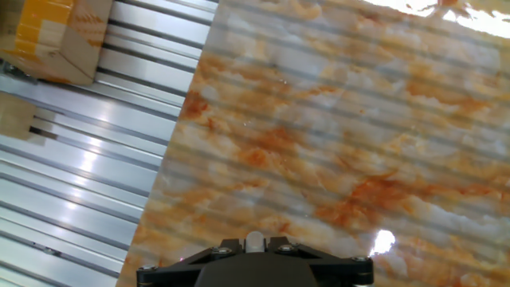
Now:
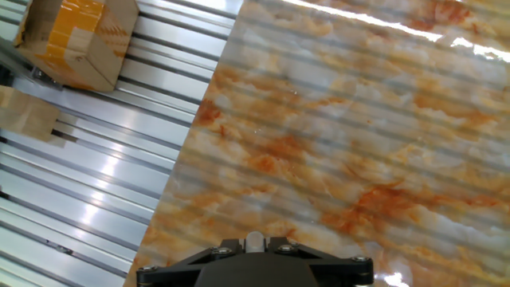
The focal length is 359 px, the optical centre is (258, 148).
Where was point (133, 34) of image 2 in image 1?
[109, 21]
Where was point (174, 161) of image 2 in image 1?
[161, 157]
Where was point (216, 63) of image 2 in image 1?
[200, 51]
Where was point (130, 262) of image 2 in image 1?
[121, 262]
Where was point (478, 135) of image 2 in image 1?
[471, 123]
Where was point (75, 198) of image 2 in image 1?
[59, 198]
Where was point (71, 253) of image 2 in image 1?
[59, 254]
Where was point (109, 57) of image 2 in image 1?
[84, 48]
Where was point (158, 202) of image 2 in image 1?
[147, 200]
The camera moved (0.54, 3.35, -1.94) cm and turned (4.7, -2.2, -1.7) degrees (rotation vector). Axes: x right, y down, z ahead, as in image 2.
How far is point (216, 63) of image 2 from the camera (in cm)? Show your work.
Same point in image 1: (200, 51)
Lens distortion: small
Without the rotation = (200, 51) rotated by (-4.7, 2.2, 1.7) degrees = (217, 81)
Disparity in y = 81 − 63 = 18 px
Pixels from centre = 81 − 148 = -67 px
Depth = (focal length × move down − pixels from centre × move ahead) ÷ disparity = (359 × 3.35 − (-67) × (-1.94)) ÷ 18 = (1202.65 − 129.98) ÷ 18 = 1072.67 ÷ 18 = 59.6 cm
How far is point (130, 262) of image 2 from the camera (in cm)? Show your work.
Same point in image 1: (121, 262)
Lens distortion: small
Without the rotation = (121, 262) rotated by (-4.7, 2.2, 1.7) degrees = (129, 289)
Disparity in y = 289 − 262 = 27 px
Pixels from centre = 289 − 148 = 141 px
Depth = (focal length × move down − pixels from centre × move ahead) ÷ disparity = (359 × 3.35 − 141 × (-1.94)) ÷ 27 = (1202.65 − (-273.54)) ÷ 27 = 1476.19 ÷ 27 = 54.7 cm
